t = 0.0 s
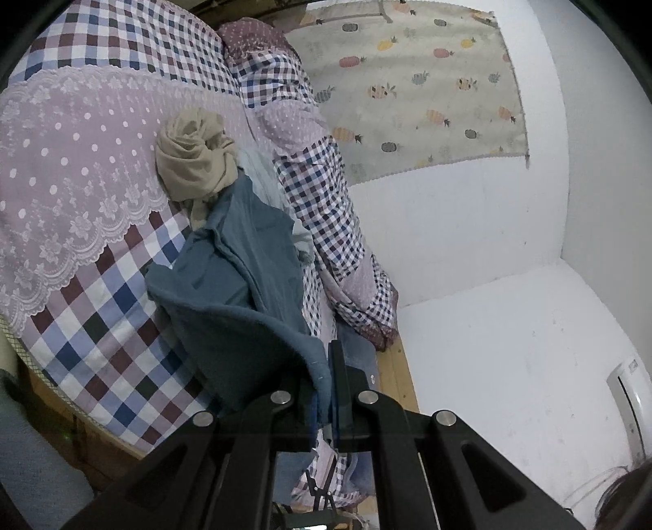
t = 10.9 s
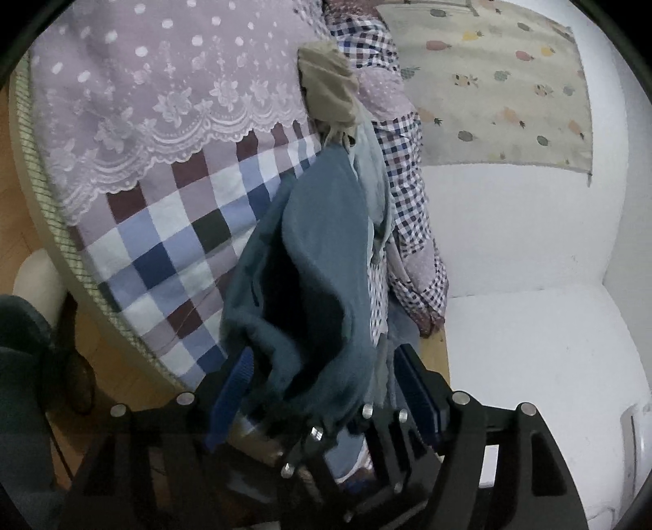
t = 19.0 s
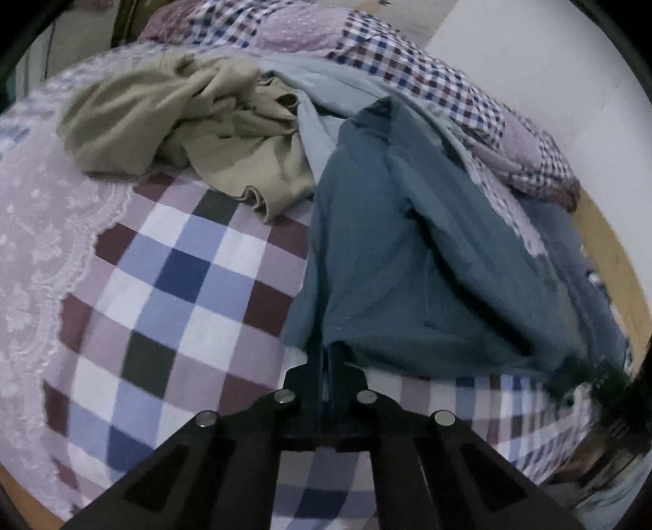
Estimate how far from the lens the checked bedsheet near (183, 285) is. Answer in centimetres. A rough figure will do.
It's about 11 cm away.
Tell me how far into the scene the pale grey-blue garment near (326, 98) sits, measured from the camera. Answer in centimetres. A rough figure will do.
Looks like 28 cm.
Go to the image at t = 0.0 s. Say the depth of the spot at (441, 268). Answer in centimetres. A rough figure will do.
Roughly 181 cm from the viewpoint.
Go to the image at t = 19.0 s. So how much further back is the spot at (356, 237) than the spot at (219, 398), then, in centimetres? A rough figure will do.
Depth difference is 5 cm.
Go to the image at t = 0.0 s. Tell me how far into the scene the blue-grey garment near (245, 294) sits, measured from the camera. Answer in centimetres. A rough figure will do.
That's 41 cm.
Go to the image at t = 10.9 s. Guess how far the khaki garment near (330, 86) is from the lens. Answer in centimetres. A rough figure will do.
Roughly 22 cm.
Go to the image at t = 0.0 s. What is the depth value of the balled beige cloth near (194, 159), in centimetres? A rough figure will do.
Somewhere near 27 cm.
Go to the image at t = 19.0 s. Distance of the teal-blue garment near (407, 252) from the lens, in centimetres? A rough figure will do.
I'd say 16 cm.
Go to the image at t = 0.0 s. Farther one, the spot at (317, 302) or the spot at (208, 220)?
My answer is the spot at (317, 302).
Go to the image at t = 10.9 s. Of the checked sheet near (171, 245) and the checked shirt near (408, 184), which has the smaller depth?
The checked sheet is in front.
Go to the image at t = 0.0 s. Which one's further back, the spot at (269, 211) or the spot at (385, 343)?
The farther one is the spot at (385, 343).
